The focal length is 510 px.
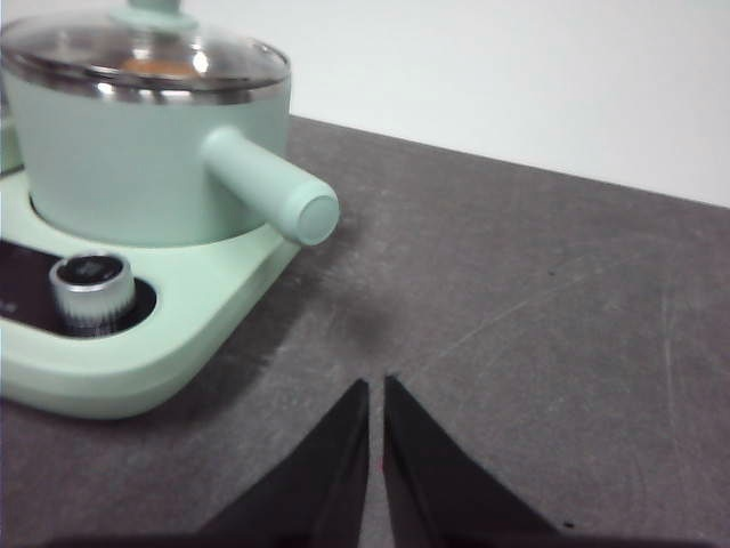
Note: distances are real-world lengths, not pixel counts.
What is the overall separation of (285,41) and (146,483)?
61.1cm

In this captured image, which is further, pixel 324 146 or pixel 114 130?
pixel 324 146

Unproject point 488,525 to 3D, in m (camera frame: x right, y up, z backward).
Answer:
(0.015, -0.033, -0.067)

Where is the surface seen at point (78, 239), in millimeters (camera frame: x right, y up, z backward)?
(-163, 18, -285)

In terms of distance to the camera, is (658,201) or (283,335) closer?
(283,335)

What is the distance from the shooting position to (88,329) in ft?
0.738

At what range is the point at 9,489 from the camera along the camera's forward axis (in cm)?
21.7

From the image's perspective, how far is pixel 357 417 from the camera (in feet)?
0.325

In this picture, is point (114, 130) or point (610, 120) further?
point (610, 120)

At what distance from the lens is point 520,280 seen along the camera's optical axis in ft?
1.415

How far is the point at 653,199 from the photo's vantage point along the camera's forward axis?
65.8 centimetres

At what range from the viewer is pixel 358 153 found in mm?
643

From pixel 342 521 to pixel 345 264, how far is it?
331mm

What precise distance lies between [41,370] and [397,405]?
6.76 inches

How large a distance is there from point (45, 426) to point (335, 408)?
211mm

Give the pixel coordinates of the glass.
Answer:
(153, 66)

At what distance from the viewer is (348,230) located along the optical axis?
0.463 meters

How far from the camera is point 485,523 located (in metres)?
0.068
